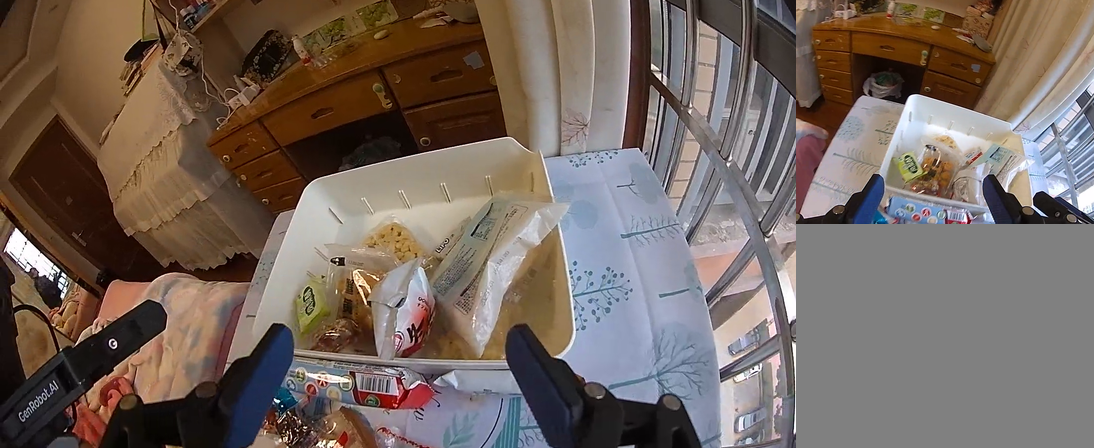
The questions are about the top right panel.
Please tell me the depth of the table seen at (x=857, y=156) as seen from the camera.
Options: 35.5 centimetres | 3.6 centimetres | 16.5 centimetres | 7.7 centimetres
35.5 centimetres

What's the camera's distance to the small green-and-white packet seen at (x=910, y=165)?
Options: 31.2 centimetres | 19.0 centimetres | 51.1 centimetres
31.2 centimetres

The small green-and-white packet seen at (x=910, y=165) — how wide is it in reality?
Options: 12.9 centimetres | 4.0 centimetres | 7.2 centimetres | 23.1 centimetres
4.0 centimetres

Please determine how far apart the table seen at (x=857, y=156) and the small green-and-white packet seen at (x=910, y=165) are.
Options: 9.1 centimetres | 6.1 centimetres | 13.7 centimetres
13.7 centimetres

